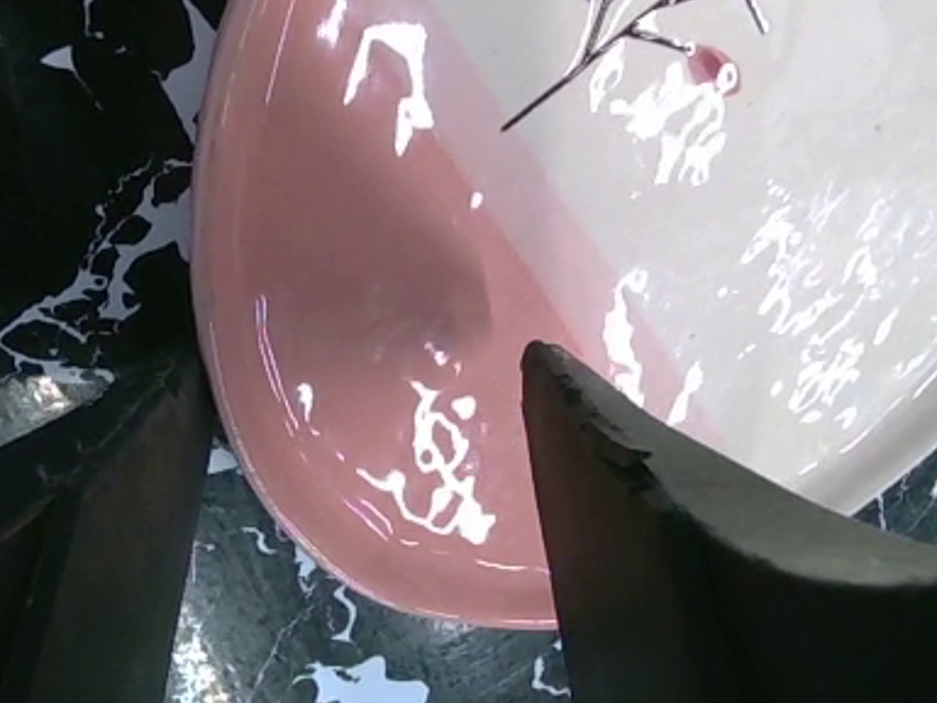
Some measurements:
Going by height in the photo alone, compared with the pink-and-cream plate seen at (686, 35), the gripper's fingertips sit lower.
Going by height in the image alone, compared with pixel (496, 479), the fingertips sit higher.
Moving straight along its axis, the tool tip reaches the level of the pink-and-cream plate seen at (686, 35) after 4 cm.
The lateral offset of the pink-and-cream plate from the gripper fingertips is 5 cm right.
